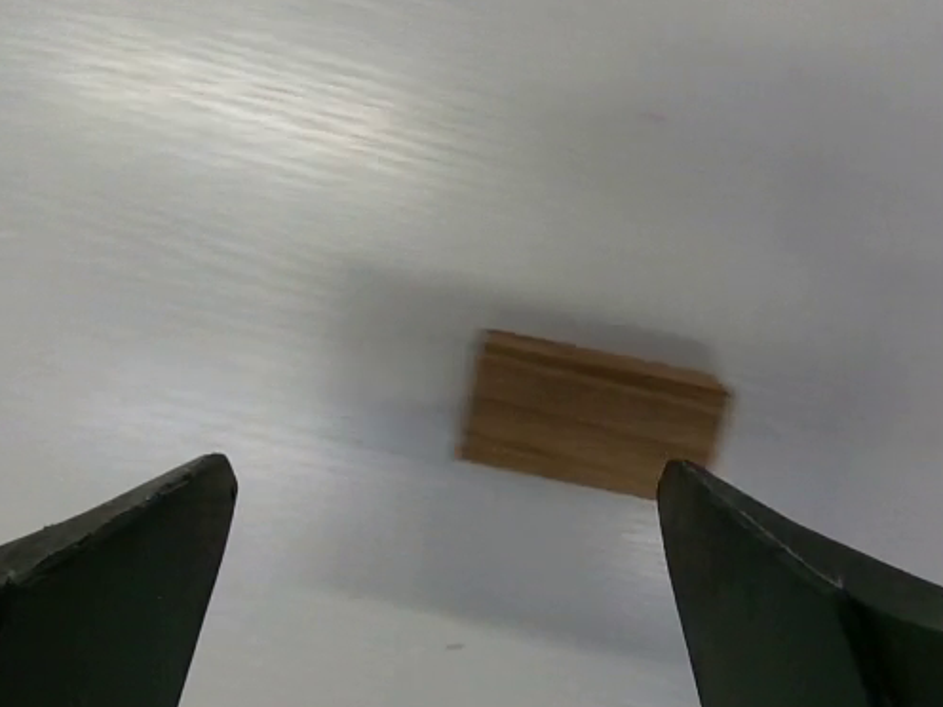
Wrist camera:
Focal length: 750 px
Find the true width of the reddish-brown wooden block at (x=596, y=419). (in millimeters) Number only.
31
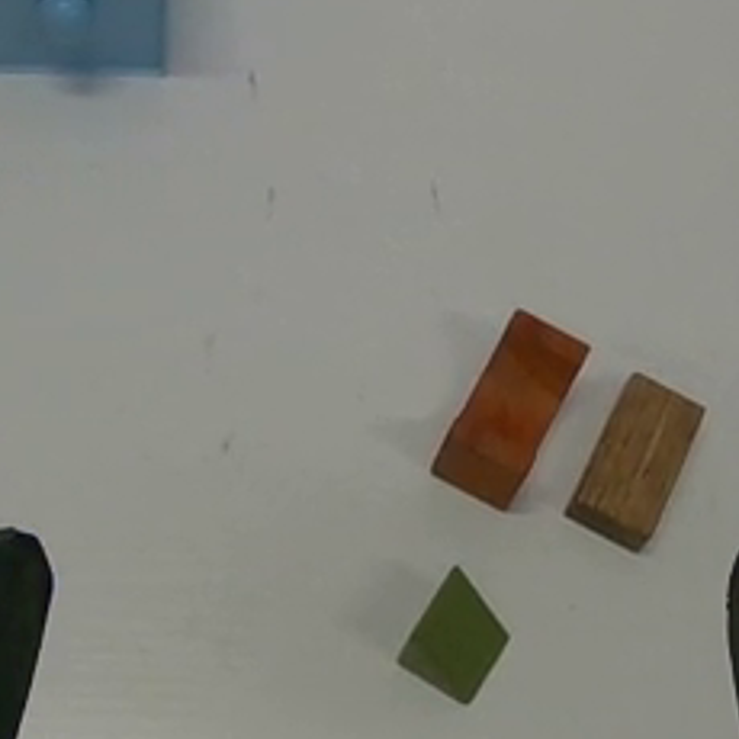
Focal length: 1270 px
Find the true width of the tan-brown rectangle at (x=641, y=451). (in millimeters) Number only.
29
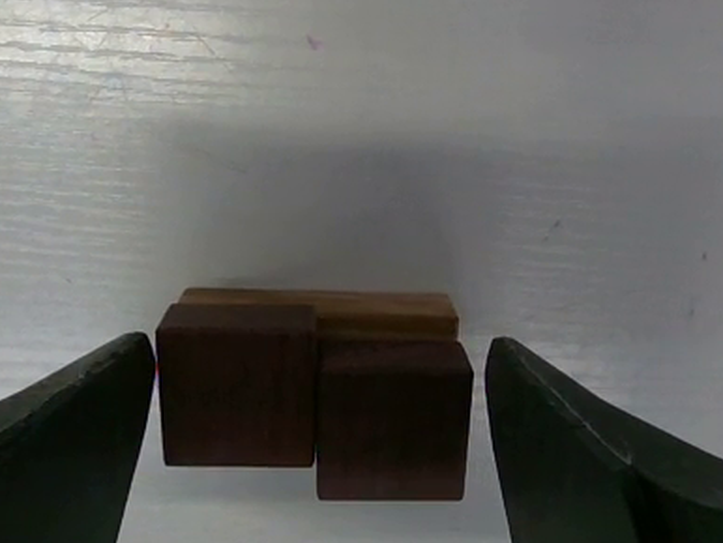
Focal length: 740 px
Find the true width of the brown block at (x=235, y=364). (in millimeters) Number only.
29
